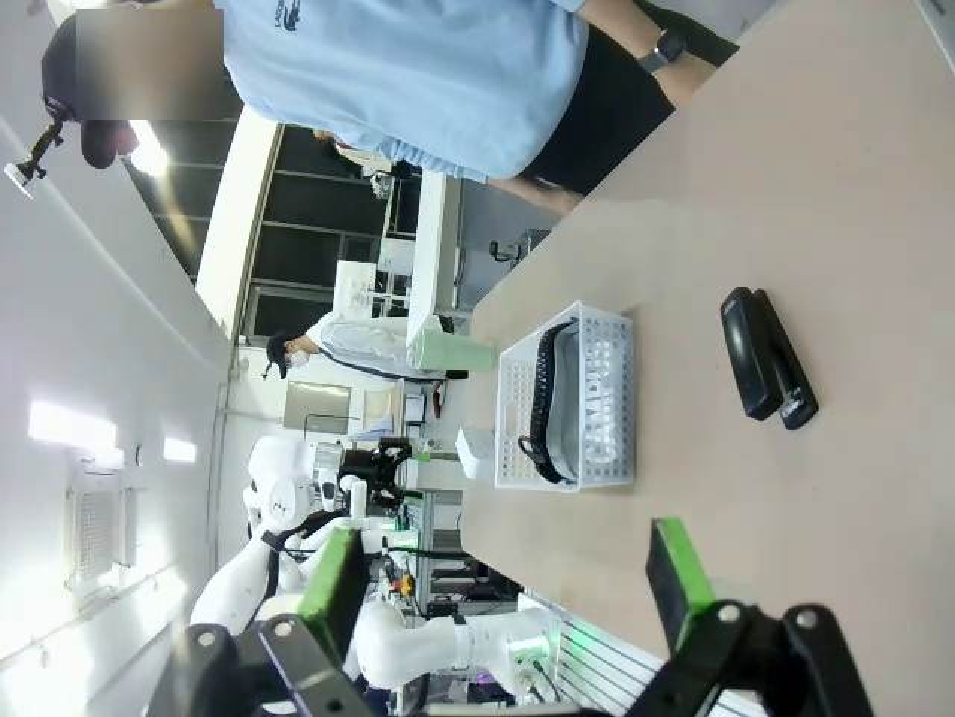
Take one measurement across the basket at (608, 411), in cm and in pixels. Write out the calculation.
Physical span ≈ 21.2 cm
Edges: (565, 311), (565, 492)
Span in the image = 492 - 311 = 181 px
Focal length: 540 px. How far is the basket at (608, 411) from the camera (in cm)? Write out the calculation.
Distance from the camera = focal length × physical span / span in the image = 540 × 21.2 / 181 = 63.2 cm
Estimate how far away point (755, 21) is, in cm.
140.7
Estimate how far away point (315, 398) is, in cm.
470.8
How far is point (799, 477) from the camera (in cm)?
35.0
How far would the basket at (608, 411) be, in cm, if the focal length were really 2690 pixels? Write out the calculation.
Distance from the camera = focal length × physical span / span in the image = 2690 × 21.2 / 181 = 315.1 cm
